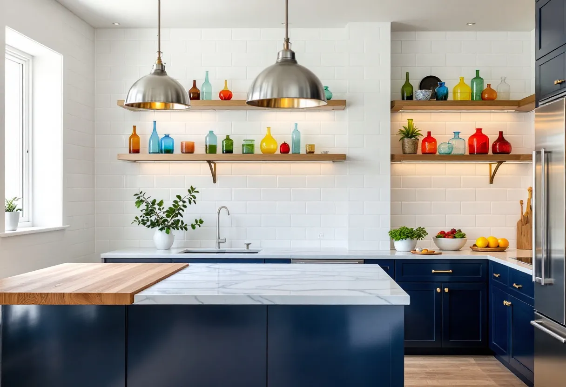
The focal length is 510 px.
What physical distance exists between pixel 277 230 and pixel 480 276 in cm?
186

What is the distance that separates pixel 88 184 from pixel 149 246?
0.82 meters

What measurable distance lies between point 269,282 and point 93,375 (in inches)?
35.8

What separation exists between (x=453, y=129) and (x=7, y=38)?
389 cm

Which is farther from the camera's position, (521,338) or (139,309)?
(521,338)

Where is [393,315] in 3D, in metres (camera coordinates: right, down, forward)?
(0.49, 0.55, 2.29)

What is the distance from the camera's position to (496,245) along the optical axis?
455 centimetres

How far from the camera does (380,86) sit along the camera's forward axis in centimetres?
472

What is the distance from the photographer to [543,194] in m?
3.02

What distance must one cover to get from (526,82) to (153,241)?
388 cm

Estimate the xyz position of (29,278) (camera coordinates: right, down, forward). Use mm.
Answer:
(-1264, 426, 2551)

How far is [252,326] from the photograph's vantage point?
2.31 m

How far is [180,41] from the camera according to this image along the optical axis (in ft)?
16.1

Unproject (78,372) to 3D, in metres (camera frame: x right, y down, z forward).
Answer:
(-0.93, 0.81, 2.32)

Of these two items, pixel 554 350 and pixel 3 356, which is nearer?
pixel 3 356

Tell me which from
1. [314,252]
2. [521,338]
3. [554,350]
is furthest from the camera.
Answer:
[314,252]

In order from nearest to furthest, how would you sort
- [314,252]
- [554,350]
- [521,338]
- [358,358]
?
[358,358], [554,350], [521,338], [314,252]

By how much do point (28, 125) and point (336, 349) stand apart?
127 inches

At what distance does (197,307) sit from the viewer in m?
2.30

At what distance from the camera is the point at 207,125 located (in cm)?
493

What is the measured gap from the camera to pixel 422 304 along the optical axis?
4.34 m

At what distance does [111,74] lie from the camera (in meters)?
4.90

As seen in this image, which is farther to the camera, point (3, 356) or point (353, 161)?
point (353, 161)
